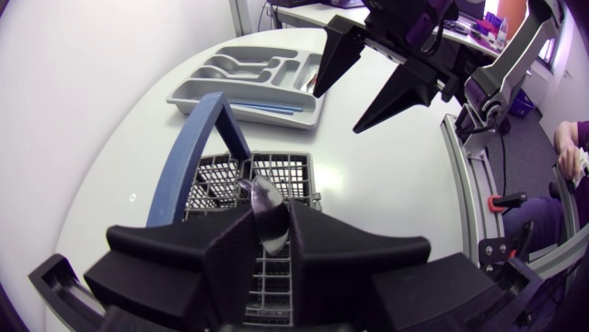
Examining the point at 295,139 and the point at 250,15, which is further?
the point at 250,15

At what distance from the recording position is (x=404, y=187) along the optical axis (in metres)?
0.302

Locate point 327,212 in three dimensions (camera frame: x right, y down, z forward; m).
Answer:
(0.061, 0.091, 0.295)

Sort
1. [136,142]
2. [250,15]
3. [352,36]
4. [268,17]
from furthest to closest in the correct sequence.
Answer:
[268,17] → [250,15] → [136,142] → [352,36]

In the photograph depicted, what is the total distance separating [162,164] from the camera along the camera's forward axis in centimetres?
38.3

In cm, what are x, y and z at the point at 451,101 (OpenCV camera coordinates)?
(44.8, -13.1, 42.3)

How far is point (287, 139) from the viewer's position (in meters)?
0.390

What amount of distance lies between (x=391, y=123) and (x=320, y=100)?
157 millimetres

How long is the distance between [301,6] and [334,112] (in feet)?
3.316

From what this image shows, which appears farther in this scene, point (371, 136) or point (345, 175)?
point (371, 136)

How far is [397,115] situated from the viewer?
1.322 feet

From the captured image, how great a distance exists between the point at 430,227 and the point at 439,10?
0.969ft

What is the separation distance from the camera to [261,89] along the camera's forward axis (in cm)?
43.7

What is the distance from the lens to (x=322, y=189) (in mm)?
319

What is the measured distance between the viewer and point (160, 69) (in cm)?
66.3

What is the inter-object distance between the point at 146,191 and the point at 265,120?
0.926ft

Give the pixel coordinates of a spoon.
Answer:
(265, 211)

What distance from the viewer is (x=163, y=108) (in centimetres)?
51.1
